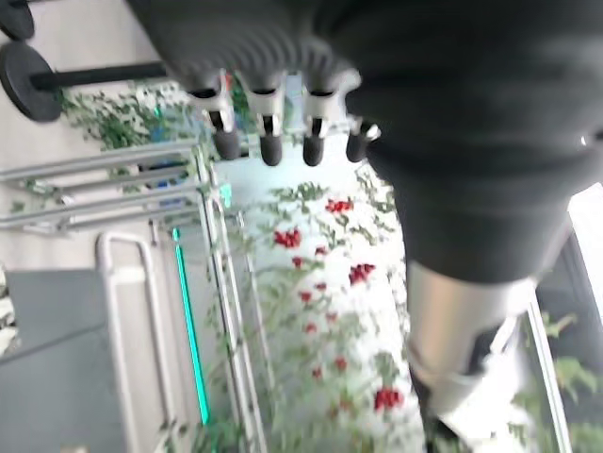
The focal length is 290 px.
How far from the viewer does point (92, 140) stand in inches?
52.93

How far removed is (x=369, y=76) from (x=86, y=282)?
710mm

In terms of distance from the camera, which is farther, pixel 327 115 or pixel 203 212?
pixel 203 212

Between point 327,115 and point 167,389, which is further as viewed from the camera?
point 167,389

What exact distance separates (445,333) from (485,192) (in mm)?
50

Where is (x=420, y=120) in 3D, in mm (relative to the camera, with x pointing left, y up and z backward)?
(-23, 26, -61)

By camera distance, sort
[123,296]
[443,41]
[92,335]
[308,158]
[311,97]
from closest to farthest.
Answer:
[443,41], [311,97], [308,158], [92,335], [123,296]

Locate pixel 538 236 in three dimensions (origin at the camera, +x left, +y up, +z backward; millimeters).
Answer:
(-52, 2, -67)

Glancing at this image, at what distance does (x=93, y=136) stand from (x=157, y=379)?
116.2 centimetres

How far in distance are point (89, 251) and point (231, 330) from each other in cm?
75.3

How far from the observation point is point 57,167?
887 millimetres

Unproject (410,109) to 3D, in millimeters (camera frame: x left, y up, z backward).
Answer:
(-21, 28, -61)

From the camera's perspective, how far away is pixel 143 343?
53.15 inches

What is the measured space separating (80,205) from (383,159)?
1.079 metres

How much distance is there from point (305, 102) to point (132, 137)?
5.498ft

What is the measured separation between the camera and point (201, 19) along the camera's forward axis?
7.3 centimetres

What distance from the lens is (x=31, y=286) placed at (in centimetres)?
47.2

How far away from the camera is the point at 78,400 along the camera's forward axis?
1.719ft

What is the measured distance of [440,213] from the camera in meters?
0.070

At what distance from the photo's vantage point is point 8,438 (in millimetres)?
389

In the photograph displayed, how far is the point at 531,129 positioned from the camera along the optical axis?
0.054 metres

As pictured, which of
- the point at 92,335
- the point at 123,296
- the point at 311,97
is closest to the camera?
the point at 311,97

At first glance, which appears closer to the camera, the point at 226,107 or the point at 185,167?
the point at 226,107
